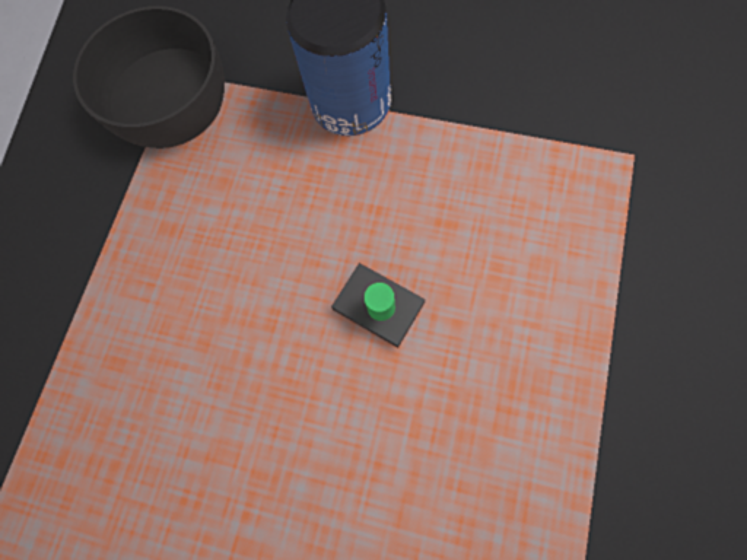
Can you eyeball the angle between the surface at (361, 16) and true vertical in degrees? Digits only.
90
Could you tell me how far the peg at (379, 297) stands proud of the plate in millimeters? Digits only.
32
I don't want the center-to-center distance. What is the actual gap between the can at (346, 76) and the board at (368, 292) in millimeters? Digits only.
124
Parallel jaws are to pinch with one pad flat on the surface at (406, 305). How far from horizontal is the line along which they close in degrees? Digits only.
90
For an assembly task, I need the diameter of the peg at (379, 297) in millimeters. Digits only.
22
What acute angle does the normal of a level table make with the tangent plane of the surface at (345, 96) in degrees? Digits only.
0
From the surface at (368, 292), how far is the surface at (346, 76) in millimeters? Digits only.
164
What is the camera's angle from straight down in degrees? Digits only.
17
